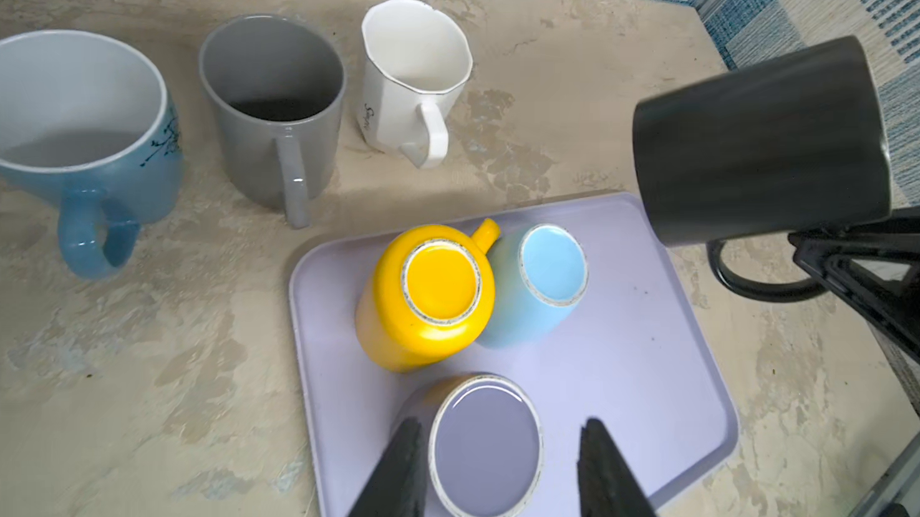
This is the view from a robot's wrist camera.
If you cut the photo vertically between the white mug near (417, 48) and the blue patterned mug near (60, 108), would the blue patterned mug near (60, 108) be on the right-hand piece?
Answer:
no
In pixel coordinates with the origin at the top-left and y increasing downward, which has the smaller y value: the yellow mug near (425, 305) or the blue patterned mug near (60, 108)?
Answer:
the blue patterned mug
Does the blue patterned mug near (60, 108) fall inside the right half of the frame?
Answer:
no
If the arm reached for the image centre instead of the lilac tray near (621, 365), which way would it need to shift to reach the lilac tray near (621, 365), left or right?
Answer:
right
